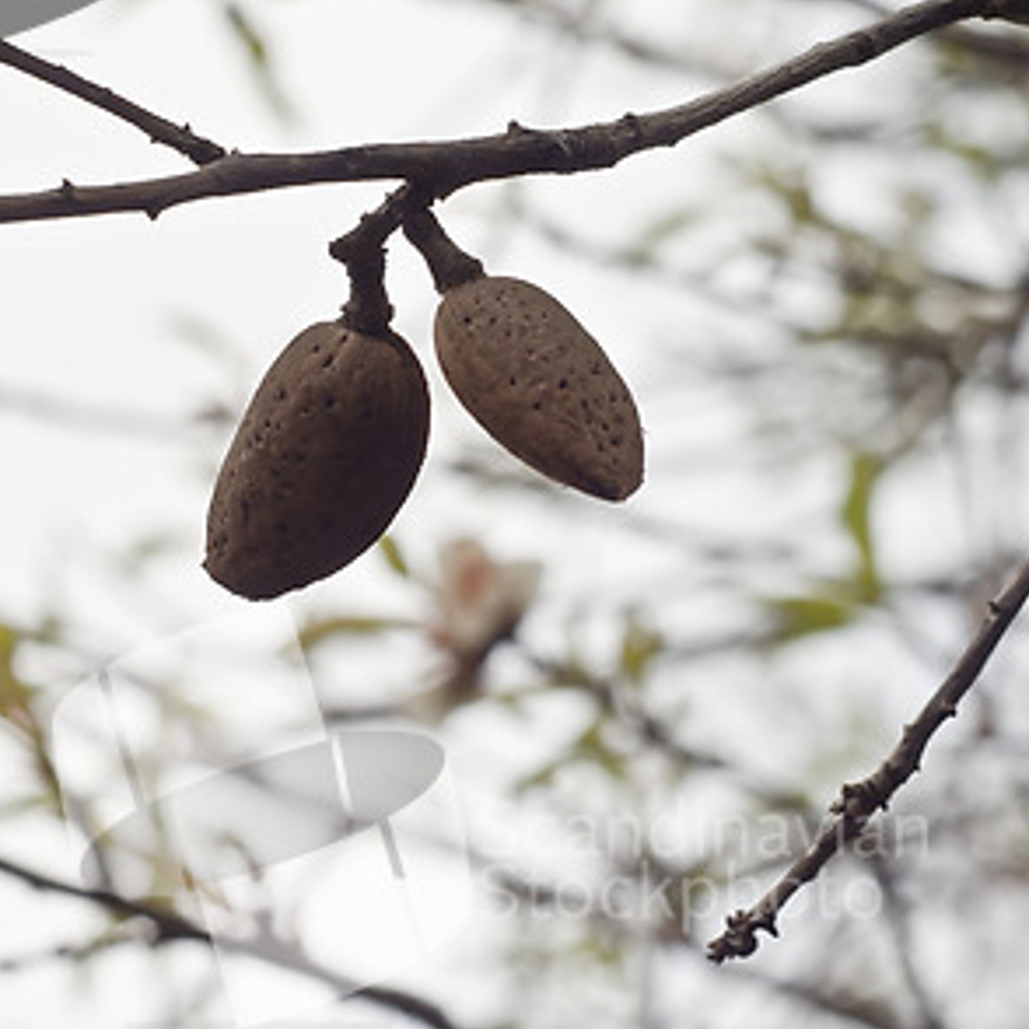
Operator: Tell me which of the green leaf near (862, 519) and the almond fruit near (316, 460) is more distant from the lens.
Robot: The green leaf.
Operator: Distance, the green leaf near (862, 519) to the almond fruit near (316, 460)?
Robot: 39.0cm.
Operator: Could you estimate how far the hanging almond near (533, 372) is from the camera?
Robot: 38.0cm.
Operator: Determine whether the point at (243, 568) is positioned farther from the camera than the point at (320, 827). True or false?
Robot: False.
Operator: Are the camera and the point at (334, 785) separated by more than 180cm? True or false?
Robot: False.
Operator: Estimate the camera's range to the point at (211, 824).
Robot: 72.2cm.
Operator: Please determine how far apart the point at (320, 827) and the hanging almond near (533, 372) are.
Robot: 34.8cm.
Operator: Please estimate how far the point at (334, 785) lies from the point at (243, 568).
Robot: 36.8cm.
